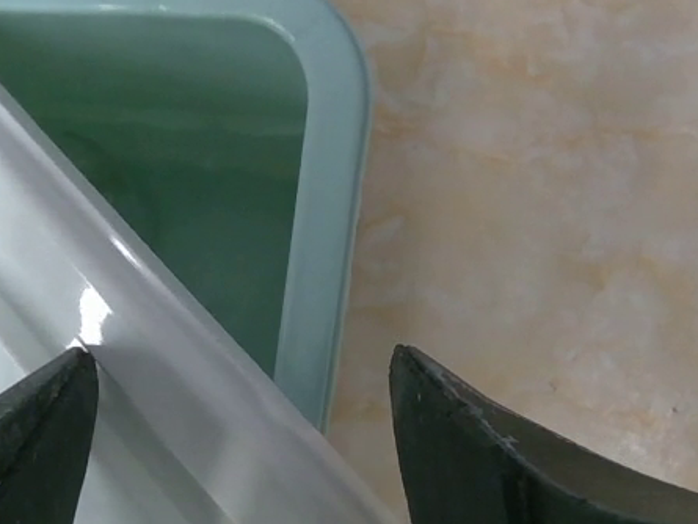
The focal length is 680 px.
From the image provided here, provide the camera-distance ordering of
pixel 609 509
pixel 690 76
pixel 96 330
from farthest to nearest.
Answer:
pixel 690 76, pixel 96 330, pixel 609 509

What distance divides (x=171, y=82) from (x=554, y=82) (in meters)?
0.156

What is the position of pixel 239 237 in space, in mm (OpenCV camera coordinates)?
(-50, -11, 299)

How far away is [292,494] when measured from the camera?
0.126 metres

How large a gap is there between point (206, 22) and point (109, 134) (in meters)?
0.144

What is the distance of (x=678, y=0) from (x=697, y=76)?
0.030 meters

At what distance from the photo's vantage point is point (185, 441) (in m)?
0.131

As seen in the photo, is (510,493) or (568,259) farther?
(568,259)

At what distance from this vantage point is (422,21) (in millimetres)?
290

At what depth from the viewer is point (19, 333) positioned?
13.9 cm

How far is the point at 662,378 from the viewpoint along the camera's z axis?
0.274m

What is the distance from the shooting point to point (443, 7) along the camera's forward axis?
289 millimetres

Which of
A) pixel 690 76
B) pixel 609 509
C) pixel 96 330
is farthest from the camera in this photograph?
pixel 690 76

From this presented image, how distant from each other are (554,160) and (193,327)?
0.192 m

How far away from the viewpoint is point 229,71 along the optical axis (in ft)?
0.617

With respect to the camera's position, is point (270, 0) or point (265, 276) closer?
point (270, 0)

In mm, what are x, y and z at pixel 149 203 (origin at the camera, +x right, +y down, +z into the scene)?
(-93, -27, 308)

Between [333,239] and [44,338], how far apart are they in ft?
0.215

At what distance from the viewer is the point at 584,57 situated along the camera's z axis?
28.0 cm

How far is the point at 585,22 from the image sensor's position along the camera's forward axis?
280 millimetres

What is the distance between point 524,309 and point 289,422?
0.171 m

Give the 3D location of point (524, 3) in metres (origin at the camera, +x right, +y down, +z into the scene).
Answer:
(0.069, -0.104, 0.284)

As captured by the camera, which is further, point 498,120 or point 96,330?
point 498,120
